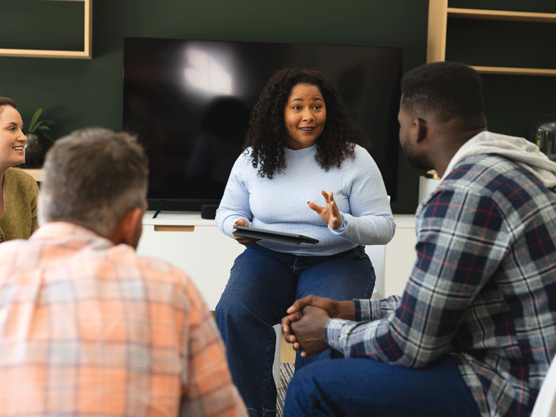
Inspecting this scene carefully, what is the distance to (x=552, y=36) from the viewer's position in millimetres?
3242

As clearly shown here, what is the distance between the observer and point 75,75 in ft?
10.1

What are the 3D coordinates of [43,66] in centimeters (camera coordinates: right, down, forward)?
(-138, -83, 304)

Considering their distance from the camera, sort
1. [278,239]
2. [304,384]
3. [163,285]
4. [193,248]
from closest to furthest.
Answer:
1. [163,285]
2. [304,384]
3. [278,239]
4. [193,248]

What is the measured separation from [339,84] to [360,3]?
568 millimetres

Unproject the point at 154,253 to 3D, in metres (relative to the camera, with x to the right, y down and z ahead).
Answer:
(-0.66, 0.24, 2.79)

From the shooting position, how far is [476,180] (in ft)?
2.99

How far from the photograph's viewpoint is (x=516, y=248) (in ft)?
2.93

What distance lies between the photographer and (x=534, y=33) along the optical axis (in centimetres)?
323

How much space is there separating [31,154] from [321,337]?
7.72 ft

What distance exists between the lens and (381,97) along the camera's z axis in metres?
3.04

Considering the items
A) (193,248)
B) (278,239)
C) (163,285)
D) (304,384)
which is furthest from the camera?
(193,248)

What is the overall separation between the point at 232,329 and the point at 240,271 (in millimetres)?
201

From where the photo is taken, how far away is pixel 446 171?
1059 millimetres

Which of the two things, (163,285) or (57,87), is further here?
(57,87)

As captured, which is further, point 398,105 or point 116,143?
point 398,105

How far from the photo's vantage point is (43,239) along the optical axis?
2.11ft

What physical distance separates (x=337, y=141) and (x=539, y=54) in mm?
2084

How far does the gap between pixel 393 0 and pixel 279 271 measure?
219cm

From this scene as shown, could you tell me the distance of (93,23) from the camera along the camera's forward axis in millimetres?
3043

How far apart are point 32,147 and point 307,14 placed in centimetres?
177

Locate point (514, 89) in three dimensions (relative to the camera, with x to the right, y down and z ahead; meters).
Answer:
(1.47, -0.74, 3.27)

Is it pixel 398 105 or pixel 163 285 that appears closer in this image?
pixel 163 285
